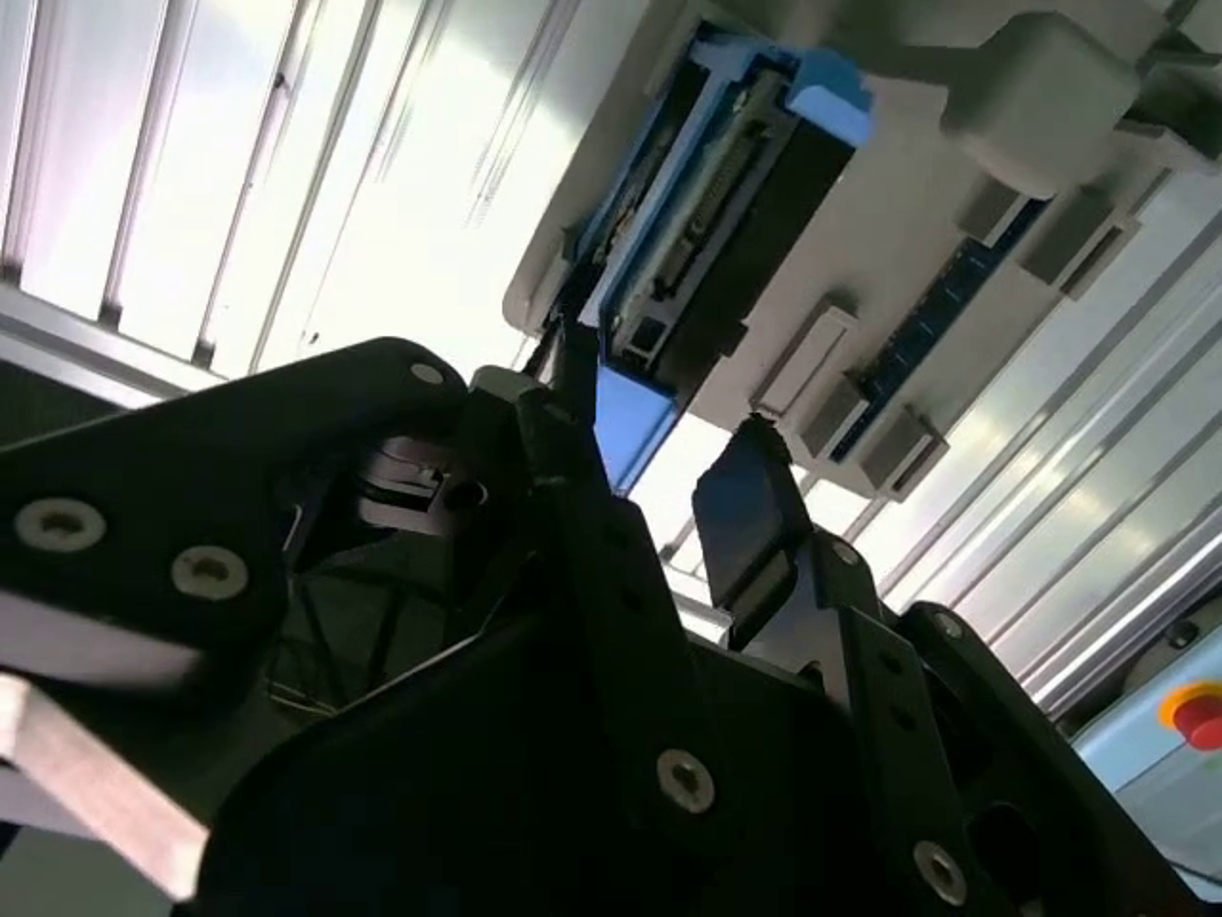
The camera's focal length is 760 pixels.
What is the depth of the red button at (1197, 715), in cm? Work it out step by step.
Real size ≈ 2.6 cm
Opposite edges: (1197, 698), (1197, 747)
Size in pixels = 747 − 698 = 49 px
Depth = focal length × real size ÷ size in pixels = 760 × 2.6 ÷ 49 = 40.3 cm
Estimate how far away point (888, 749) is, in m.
0.078
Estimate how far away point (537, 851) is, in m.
0.061
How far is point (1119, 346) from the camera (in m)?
0.347
